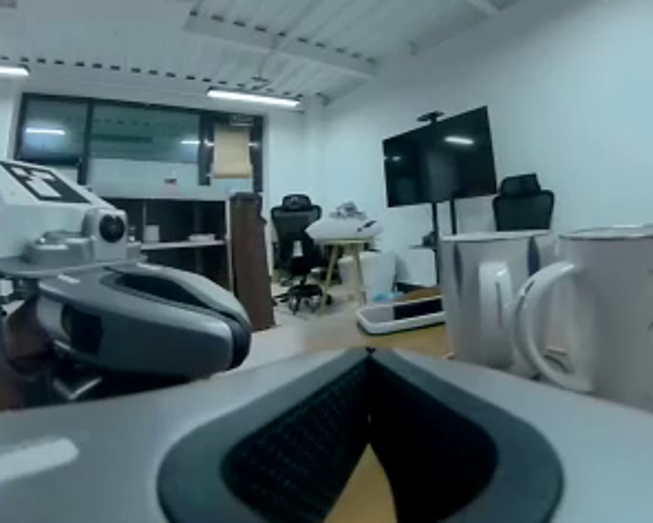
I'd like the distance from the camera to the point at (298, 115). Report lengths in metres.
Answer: roughly 4.765 m
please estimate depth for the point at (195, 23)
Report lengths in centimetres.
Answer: roughly 270.8 cm
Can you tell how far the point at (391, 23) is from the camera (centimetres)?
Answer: roughly 284.5 cm
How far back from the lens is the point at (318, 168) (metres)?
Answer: roughly 5.010 m
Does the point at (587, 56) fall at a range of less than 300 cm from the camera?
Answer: yes
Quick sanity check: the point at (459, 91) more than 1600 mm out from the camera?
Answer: yes
